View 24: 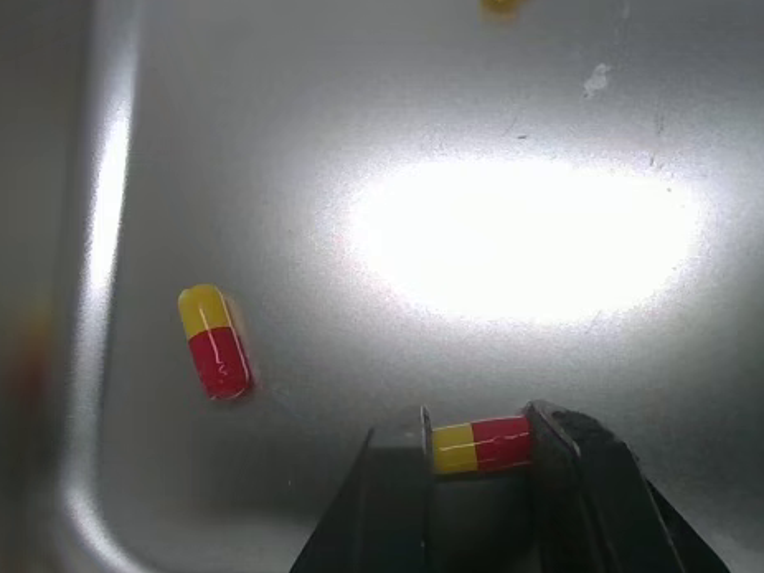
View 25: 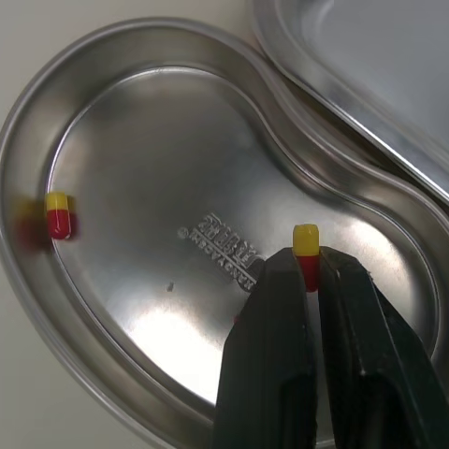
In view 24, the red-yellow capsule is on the left.
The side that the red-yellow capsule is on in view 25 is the left.
